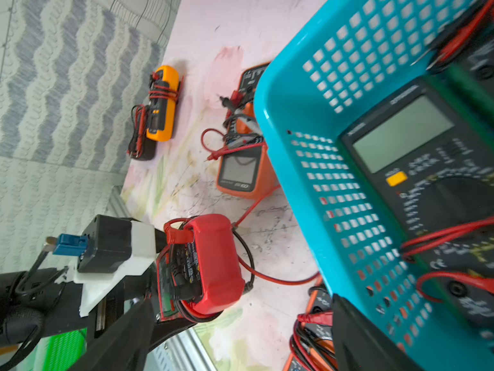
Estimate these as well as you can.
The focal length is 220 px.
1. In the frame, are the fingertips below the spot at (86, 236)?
Yes.
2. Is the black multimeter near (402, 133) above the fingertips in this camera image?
Yes.
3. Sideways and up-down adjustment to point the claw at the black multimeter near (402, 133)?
14.0 centimetres right and 4.5 centimetres up, then it's aligned.
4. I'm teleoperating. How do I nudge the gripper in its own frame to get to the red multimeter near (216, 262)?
The hand-frame displacement from the fingertips to the red multimeter near (216, 262) is 1.9 centimetres left, 4.5 centimetres down and 7.3 centimetres forward.
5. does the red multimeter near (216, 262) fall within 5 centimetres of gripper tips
No
